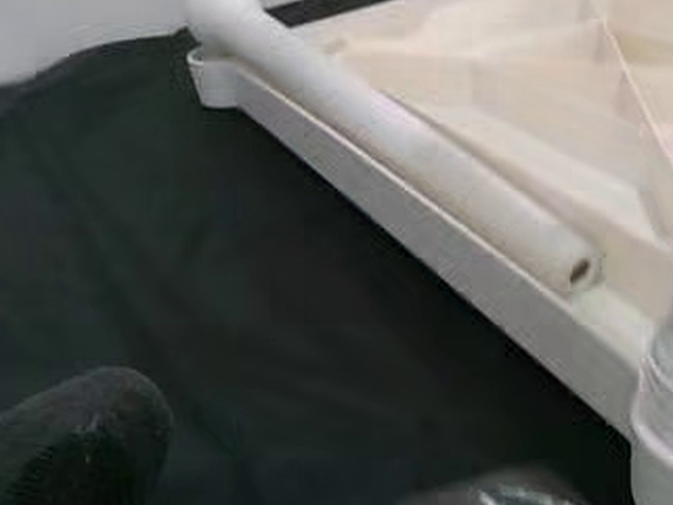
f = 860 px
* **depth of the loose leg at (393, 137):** 36 centimetres
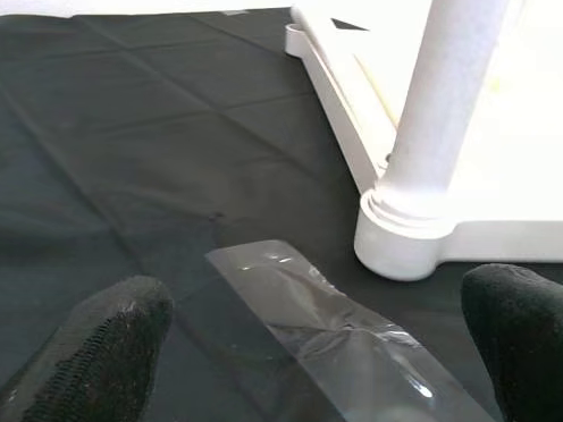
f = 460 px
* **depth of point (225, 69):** 53 centimetres
